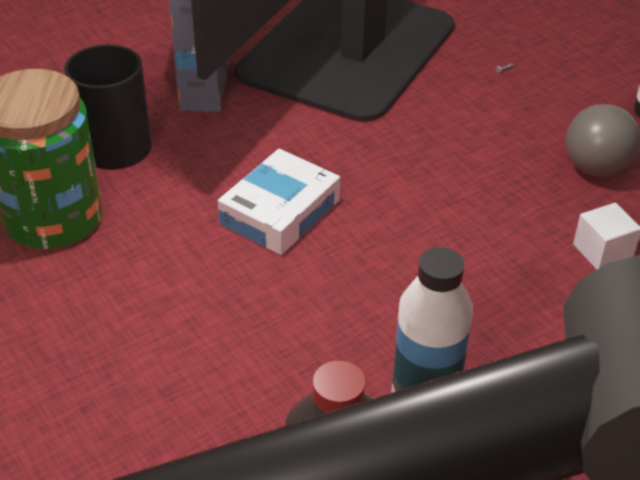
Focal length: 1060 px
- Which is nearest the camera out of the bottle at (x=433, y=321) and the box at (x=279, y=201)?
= bottle
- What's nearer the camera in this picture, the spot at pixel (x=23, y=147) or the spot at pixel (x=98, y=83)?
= spot at pixel (x=23, y=147)
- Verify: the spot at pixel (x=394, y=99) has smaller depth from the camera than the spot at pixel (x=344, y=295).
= no
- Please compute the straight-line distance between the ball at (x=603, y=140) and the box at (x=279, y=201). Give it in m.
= 0.292
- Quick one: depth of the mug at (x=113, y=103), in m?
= 0.939
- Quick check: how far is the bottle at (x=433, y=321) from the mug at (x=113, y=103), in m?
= 0.385
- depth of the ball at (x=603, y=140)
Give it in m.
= 0.942
